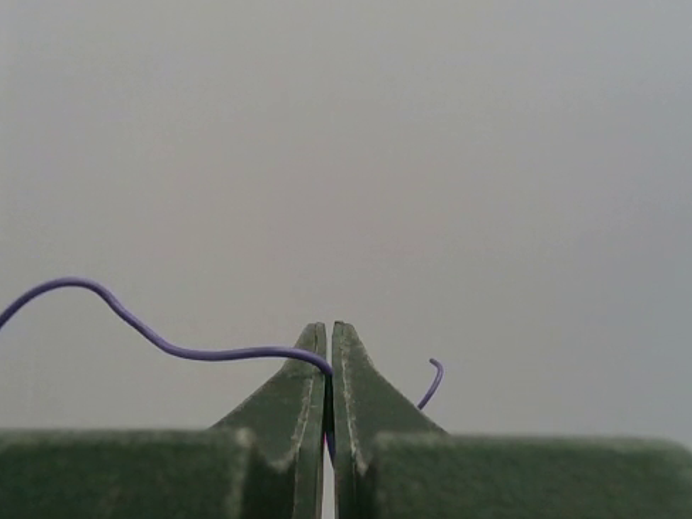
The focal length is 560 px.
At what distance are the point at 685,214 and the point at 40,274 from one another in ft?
1.788

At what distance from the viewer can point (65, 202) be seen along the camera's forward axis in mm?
469

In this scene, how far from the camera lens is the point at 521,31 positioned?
0.432m

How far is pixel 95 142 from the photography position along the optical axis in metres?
0.460

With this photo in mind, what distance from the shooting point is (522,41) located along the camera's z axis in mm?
433

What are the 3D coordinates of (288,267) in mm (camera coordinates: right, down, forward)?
(-49, 7, 472)

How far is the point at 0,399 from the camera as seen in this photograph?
0.503 m

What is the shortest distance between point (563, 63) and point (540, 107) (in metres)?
0.037

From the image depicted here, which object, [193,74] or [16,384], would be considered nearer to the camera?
[193,74]

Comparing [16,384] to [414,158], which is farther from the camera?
[16,384]

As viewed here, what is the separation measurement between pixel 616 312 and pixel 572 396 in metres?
0.081

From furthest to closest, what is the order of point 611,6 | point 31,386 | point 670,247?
1. point 31,386
2. point 670,247
3. point 611,6

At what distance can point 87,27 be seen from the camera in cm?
44.5

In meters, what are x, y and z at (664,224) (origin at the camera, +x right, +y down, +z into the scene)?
(0.257, -0.028, 0.453)

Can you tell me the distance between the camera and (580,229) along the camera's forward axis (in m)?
0.456

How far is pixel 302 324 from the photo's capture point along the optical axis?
48.0 centimetres

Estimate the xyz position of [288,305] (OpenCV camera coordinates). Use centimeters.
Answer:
(-5.0, 4.0, 47.8)

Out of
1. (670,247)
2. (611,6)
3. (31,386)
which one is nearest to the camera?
(611,6)

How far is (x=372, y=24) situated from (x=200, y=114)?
155 millimetres

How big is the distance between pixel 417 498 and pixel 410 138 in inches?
17.13

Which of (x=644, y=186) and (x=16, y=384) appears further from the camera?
(x=16, y=384)

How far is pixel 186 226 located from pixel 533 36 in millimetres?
317

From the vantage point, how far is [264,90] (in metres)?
0.448
